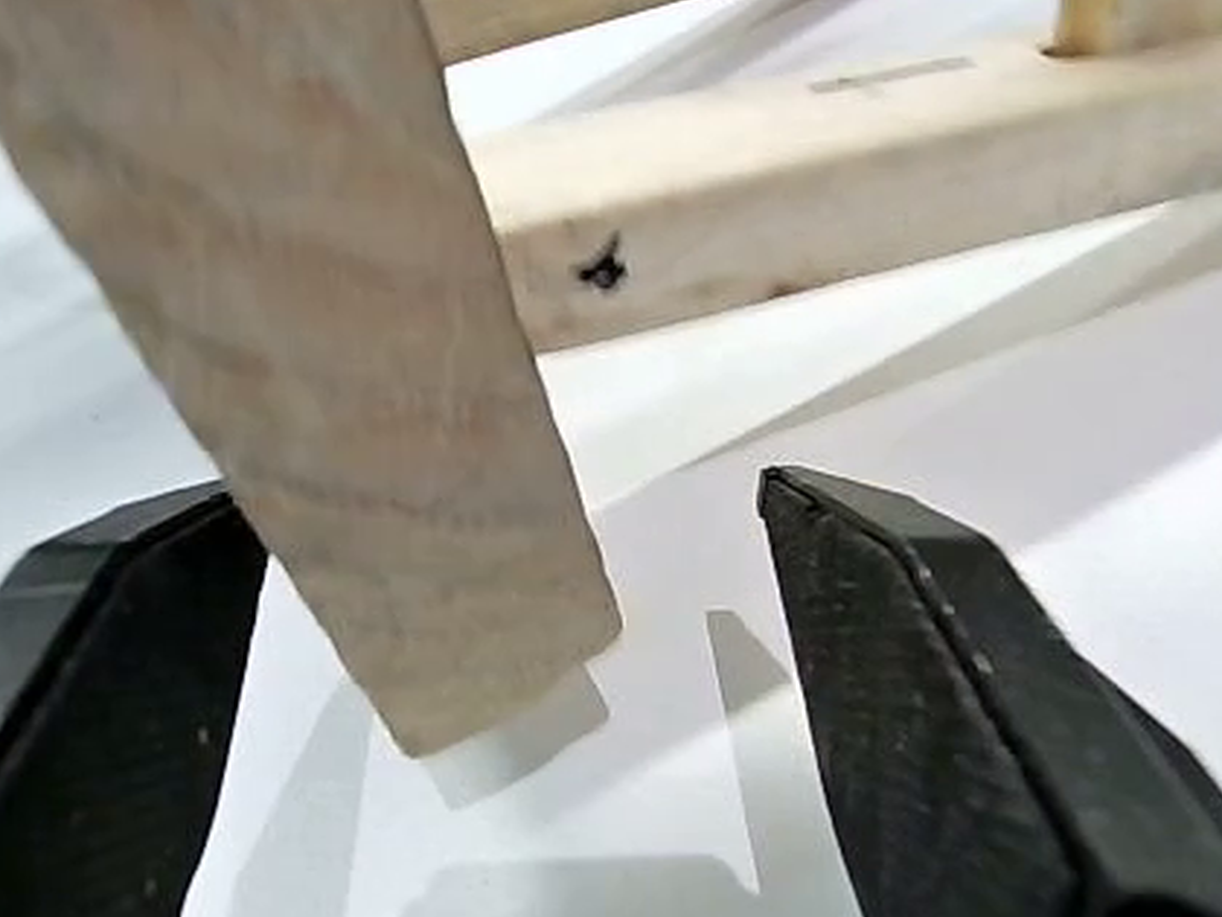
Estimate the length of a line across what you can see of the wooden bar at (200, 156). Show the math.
True size ≈ 3.2 cm
Edges: (73, 243), (418, 10)
Size in the image = √((418 - 73)² + (243 - 10)²) = 416 px
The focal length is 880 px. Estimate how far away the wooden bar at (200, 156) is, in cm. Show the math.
Distance from the camera = focal length × true size / size in the image = 880 × 3.2 / 416 = 6.8 cm
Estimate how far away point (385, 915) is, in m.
0.110
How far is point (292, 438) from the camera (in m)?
0.078
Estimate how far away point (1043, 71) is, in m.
0.128
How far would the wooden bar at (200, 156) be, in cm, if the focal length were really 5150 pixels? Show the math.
Distance from the camera = focal length × true size / size in the image = 5150 × 3.2 / 416 = 39.6 cm
